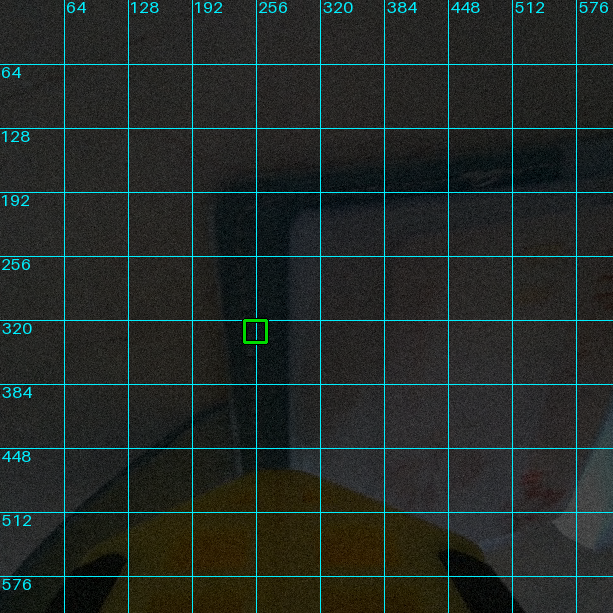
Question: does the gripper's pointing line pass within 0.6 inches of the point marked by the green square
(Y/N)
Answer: N

